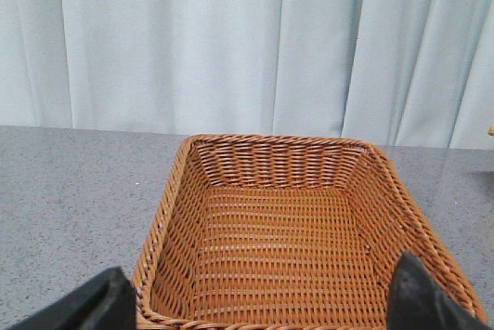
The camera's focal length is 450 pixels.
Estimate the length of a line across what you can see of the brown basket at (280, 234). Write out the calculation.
True size ≈ 24.2 cm
Opposite edges: (141, 254), (444, 248)
Apparent size = sqrt((444 - 141)^2 + (254 - 248)^2) = 303 px
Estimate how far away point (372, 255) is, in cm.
45.0
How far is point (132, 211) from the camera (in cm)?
51.9
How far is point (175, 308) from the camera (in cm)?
34.7
